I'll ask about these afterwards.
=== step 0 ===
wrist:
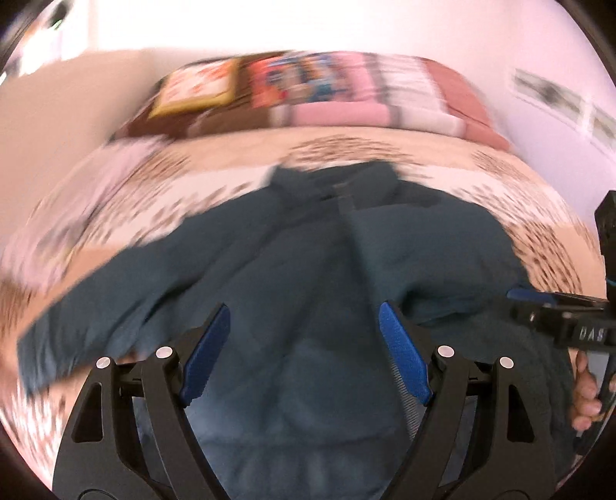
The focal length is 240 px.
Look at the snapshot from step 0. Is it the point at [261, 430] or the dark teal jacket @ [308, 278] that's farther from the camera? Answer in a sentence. Between the point at [261, 430] and the dark teal jacket @ [308, 278], the object deeper in the scene is the dark teal jacket @ [308, 278].
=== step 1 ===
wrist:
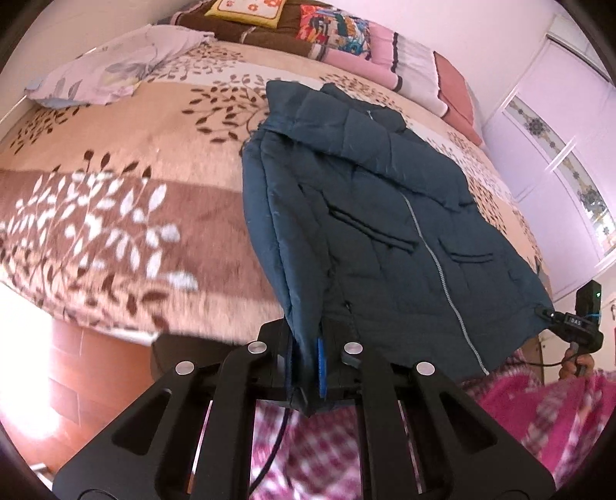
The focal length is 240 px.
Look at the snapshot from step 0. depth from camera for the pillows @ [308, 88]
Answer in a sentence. The camera's distance to the pillows @ [308, 88] comes out to 0.752 metres.
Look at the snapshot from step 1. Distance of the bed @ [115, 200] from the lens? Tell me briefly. The bed @ [115, 200] lies at roughly 0.216 metres from the camera.
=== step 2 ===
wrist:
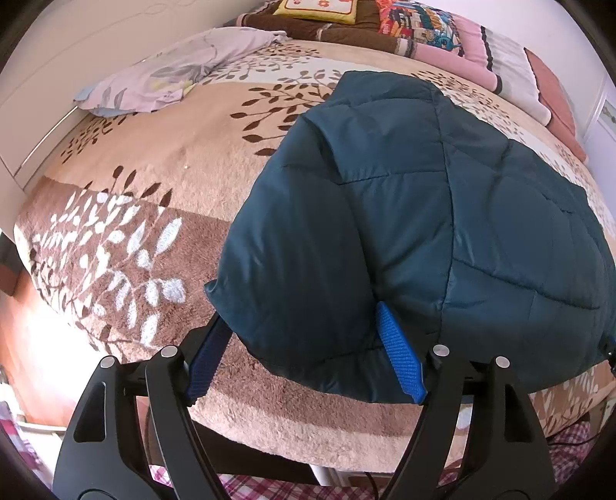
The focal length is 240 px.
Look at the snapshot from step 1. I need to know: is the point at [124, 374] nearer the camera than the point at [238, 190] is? yes
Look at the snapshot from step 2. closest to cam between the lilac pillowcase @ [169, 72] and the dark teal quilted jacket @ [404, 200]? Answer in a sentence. Comparing the lilac pillowcase @ [169, 72] with the dark teal quilted jacket @ [404, 200], the nearer to the camera is the dark teal quilted jacket.
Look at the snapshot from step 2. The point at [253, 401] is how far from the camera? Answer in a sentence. The camera's distance to the point at [253, 401] comes out to 0.134 metres.
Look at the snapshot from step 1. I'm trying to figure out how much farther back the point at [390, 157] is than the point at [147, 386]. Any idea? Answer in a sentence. Compared with the point at [147, 386], the point at [390, 157] is farther from the lens by 0.170 metres.
